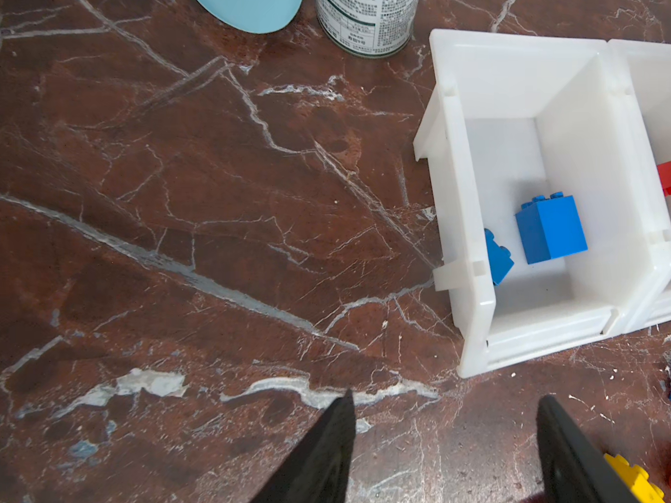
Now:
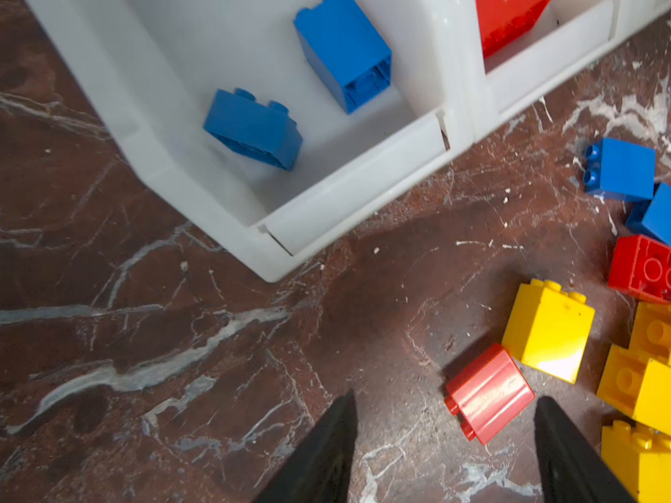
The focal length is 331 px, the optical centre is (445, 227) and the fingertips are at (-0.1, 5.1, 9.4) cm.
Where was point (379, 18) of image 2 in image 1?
[590, 227]
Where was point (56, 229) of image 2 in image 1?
[318, 258]
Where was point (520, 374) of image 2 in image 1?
out of view
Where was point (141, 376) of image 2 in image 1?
[323, 398]
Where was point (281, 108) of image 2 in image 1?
[509, 254]
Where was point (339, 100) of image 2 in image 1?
[526, 251]
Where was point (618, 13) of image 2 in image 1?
out of view
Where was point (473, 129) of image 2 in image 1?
[624, 328]
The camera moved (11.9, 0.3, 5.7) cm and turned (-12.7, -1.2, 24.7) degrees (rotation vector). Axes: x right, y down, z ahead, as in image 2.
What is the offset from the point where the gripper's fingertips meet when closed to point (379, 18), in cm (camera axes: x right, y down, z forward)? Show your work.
Same point in image 1: (590, 227)
Lens distortion: small
With the camera's turn undone = (590, 227) rotated by (12.7, 1.2, -24.7) degrees = (575, 88)
Shift in x = 575 − 379 = 196 px
Pixels from centre = 575 − 445 = 130 px
Depth = (focal length × move right − pixels from centre × move ahead) / shift = (331 × 11.9 − 130 × 5.7) / 196 = (3938.9 − 741) / 196 = 3197.9 / 196 = 16.3 cm
Right of the camera ≈ -3.3 cm
Down from the camera ≈ -9.7 cm
Offset = (right, down, depth) − fingertips = (-3.3, -9.7, 16.3) − (-0.1, 5.1, 9.4) = (-3.2, -14.8, 6.9) cm
Between the fingers? no
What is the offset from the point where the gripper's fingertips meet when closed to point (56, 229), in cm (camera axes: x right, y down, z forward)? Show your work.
Same point in image 1: (318, 258)
Lens distortion: small
With the camera's turn undone = (318, 258) rotated by (12.7, 1.2, -24.7) degrees = (336, 235)
Shift in x = 336 − 56 = 280 px
Pixels from centre = 336 − 445 = -109 px
Depth = (focal length × move right − pixels from centre × move ahead) / shift = (331 × 11.9 − (-109) × 5.7) / 280 = (3938.9 − (-621.3)) / 280 = 4560.2 / 280 = 16.3 cm
Right of the camera = (x − centre x) × depth / focal length = (56 − 445) × 16.3 / 331 = -19.2 cm
Down from the camera = (y − centre y) × depth / focal length = (229 − 227) × 16.3 / 331 = 0.1 cm
Offset = (right, down, depth) − fingertips = (-19.2, 0.1, 16.3) − (-0.1, 5.1, 9.4) = (-19.1, -5.0, 6.9) cm
Between the fingers? no
